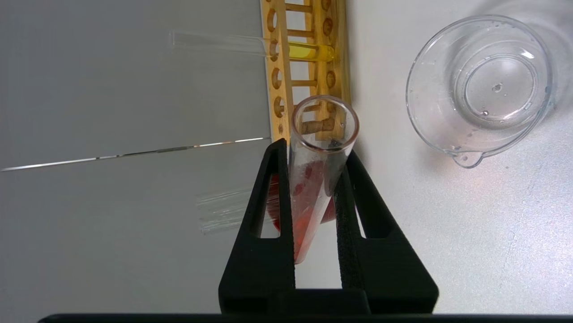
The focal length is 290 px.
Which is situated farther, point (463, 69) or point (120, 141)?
point (120, 141)

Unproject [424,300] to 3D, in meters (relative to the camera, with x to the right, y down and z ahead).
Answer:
(0.032, 0.032, 0.065)

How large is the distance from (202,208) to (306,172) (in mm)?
411

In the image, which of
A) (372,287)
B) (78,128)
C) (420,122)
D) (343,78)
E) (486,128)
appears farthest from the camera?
(78,128)

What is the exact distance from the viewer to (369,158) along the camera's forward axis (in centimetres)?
32.1

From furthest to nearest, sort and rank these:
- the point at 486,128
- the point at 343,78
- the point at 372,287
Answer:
the point at 343,78, the point at 486,128, the point at 372,287

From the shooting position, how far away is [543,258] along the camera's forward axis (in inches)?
7.83

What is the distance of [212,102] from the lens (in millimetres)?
471

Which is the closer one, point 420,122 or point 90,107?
point 420,122

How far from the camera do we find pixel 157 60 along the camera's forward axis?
0.424 meters

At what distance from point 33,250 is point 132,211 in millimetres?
124

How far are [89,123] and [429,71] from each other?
41.6 centimetres

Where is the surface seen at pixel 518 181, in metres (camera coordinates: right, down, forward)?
(0.167, 0.016, 0.204)

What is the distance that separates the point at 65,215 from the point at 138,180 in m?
0.101

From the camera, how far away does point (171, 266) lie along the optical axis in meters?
0.469

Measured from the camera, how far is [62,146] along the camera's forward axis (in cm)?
37.9

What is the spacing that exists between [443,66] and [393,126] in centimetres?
7.3

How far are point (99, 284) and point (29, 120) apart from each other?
0.806 ft

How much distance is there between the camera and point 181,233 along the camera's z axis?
471mm

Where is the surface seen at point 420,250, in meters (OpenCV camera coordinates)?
(0.135, 0.090, 0.284)

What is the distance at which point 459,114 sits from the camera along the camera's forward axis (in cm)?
22.8

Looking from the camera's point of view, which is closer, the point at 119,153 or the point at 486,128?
the point at 486,128

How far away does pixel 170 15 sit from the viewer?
1.397 feet
